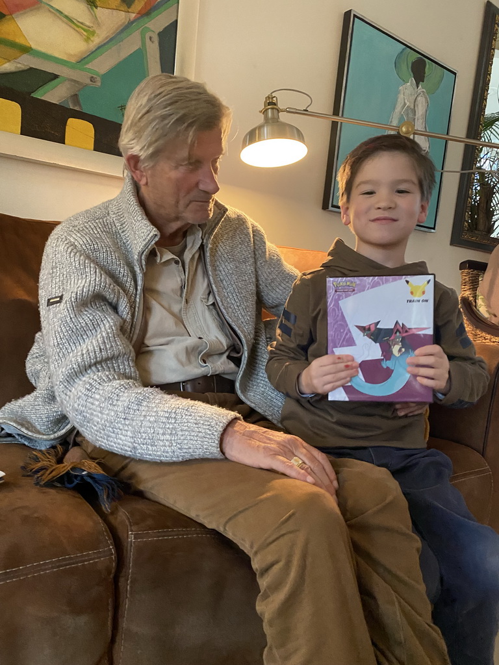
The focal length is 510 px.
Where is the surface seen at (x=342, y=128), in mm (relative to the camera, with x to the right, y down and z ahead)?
(411, -901, 2266)

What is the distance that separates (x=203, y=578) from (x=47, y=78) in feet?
4.90

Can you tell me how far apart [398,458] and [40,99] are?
4.73 ft

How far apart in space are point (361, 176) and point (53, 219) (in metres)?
1.01

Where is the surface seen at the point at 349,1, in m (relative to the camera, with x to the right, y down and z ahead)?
(0.44, -1.45, 2.25)

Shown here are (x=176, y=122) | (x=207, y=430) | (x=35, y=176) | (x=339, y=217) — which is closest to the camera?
(x=207, y=430)

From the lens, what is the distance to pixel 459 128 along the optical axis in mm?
2691

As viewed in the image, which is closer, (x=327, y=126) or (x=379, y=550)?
(x=379, y=550)

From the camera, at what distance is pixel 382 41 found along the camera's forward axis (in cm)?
231

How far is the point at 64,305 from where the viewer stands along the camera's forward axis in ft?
3.21

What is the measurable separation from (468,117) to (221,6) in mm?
1503

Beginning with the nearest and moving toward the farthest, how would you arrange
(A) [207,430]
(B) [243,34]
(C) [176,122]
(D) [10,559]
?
(D) [10,559] < (A) [207,430] < (C) [176,122] < (B) [243,34]

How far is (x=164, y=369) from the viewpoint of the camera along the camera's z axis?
111 centimetres

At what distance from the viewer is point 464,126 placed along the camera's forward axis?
2.71 m

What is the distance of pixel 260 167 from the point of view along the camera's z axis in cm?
208

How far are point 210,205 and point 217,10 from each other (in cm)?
110

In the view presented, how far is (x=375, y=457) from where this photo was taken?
1.02 metres

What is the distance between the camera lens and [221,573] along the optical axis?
80 cm

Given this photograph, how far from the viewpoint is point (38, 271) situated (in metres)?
1.35

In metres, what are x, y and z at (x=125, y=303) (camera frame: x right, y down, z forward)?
(-0.25, -0.06, 1.05)

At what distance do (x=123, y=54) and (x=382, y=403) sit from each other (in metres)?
1.43

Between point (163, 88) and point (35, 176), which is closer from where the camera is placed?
point (163, 88)

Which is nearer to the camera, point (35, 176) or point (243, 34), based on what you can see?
point (35, 176)
